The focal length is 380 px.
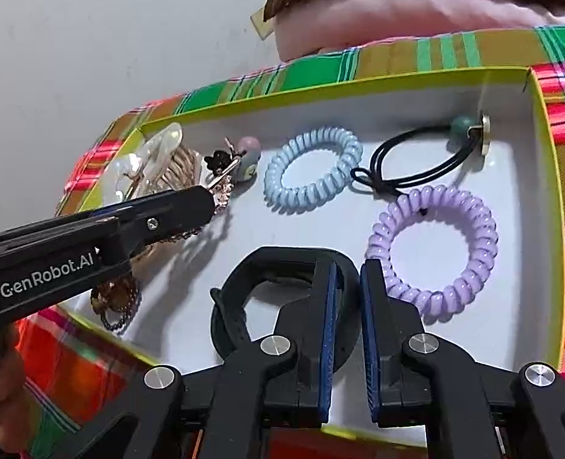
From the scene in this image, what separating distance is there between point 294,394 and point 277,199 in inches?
4.98

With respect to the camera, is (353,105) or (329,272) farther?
(353,105)

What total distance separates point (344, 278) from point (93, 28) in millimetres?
936

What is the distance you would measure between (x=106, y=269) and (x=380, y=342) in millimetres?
77

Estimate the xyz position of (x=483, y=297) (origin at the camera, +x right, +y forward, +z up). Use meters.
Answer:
(0.071, 0.120, -0.026)

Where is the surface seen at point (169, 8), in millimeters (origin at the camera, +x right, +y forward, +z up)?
(-331, 859, 579)

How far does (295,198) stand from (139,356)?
105 mm

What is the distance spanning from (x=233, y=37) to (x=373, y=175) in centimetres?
103.7

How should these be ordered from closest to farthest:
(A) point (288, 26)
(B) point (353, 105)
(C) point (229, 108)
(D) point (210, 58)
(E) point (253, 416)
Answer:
(E) point (253, 416) < (B) point (353, 105) < (C) point (229, 108) < (A) point (288, 26) < (D) point (210, 58)

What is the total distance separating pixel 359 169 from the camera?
0.576 ft

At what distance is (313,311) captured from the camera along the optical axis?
0.315 ft

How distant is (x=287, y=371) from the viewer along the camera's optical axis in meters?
0.08

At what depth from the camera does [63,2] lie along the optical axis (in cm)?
66.5

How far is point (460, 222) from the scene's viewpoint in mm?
139

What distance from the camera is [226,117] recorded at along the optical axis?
0.761 ft

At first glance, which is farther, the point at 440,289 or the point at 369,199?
the point at 369,199

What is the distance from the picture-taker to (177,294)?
19.6 cm

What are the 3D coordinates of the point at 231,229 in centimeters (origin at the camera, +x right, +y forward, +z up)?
(-2.8, 20.3, 0.0)

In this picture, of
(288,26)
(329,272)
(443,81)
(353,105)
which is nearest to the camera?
(329,272)

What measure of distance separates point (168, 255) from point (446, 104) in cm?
17.4

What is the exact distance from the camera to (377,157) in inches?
6.98

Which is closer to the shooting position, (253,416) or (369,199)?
(253,416)

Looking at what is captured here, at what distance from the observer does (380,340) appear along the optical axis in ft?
0.27
